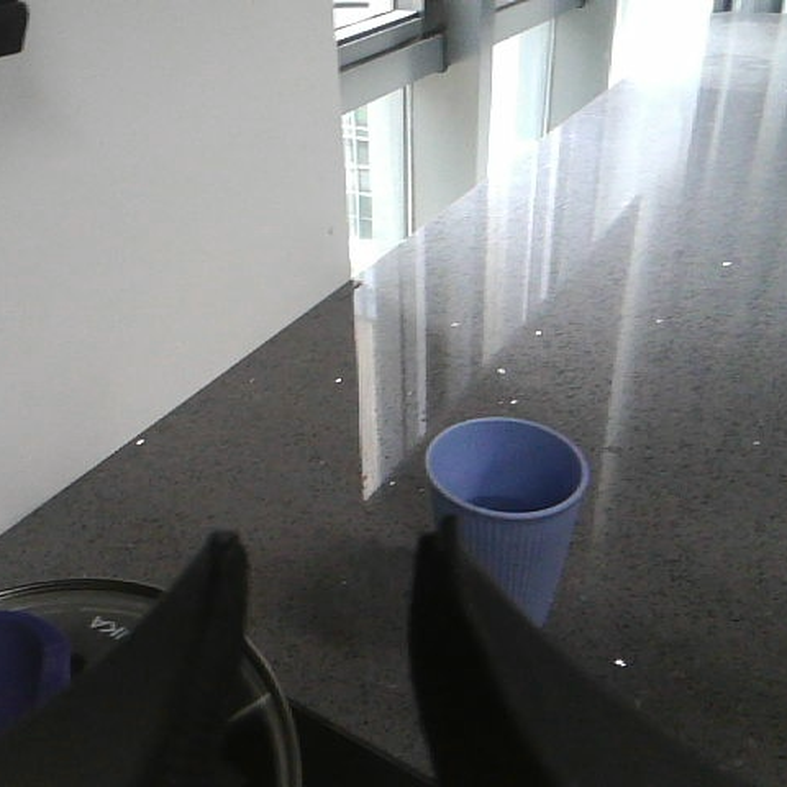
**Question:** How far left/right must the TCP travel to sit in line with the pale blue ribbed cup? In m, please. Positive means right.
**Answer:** +0.102

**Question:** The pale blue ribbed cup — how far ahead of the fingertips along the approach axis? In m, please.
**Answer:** 0.307

